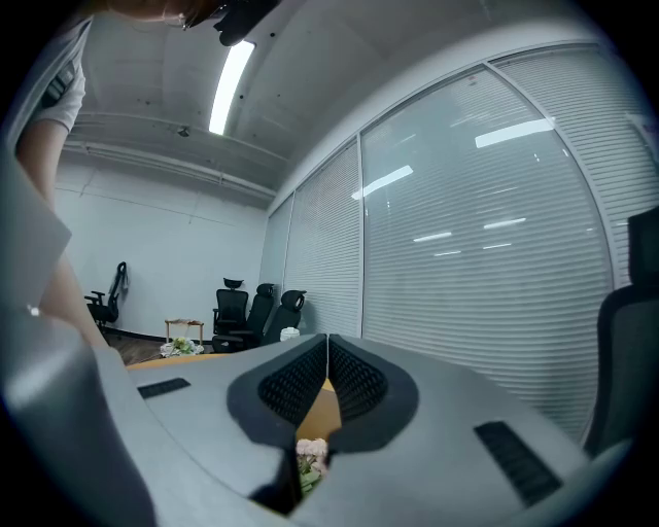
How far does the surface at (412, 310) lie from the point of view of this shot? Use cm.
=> 59.5 cm
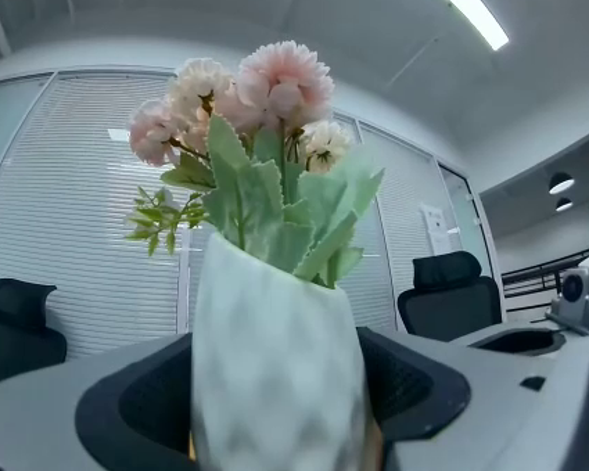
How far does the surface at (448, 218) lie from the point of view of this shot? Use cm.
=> 166.0 cm
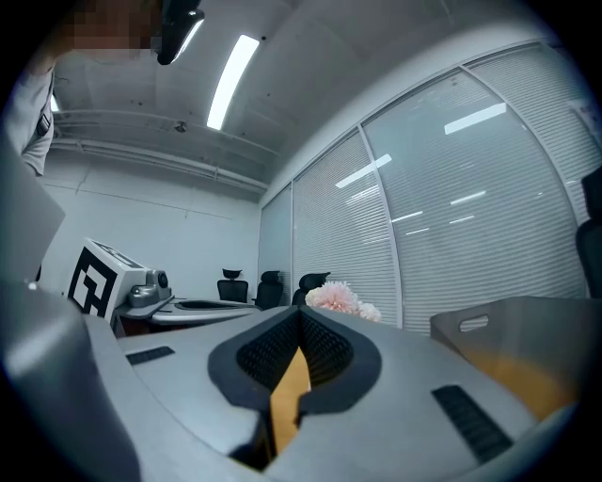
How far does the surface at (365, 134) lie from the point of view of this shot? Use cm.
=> 100.2 cm
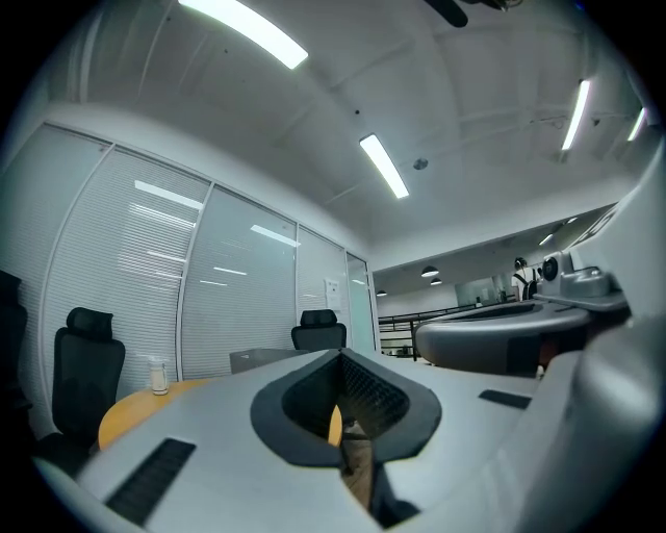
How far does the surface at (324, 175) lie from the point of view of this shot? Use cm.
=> 257.3 cm
